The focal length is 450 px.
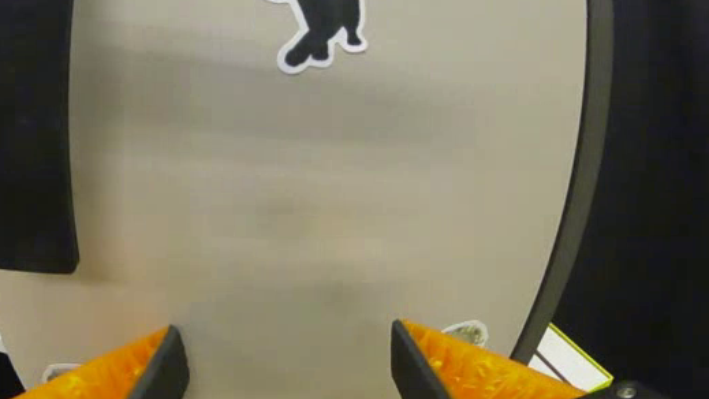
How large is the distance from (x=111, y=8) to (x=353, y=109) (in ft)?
0.28

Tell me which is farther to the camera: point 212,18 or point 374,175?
point 374,175

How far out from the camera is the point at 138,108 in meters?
0.11

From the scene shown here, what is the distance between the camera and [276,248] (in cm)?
14.7

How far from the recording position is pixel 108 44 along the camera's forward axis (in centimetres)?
10.4

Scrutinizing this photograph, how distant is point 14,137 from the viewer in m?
0.09

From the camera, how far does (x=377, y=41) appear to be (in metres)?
0.13

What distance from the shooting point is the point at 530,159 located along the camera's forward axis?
0.571ft

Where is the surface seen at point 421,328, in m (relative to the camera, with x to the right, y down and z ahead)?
(0.026, 0.054, 0.152)

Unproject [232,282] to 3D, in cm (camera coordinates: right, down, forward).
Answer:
(-4.1, 3.4, 14.6)

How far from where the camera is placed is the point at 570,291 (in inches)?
30.58

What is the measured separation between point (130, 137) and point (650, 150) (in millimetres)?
787

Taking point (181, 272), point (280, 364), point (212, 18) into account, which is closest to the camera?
point (212, 18)

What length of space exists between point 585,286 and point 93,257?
84.5 centimetres

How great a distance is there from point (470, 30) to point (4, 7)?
15.1 centimetres

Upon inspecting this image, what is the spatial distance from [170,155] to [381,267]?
0.296 ft

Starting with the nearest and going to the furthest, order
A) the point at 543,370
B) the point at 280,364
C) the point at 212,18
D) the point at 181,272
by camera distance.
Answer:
the point at 212,18 < the point at 181,272 < the point at 280,364 < the point at 543,370

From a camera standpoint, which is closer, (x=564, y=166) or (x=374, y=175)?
(x=374, y=175)

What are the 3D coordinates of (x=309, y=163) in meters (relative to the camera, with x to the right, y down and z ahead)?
(-0.015, -0.013, 0.139)

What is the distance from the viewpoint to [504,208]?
0.18m

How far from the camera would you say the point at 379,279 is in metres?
0.17

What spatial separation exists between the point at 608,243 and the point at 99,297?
813mm

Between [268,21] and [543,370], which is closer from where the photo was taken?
[268,21]
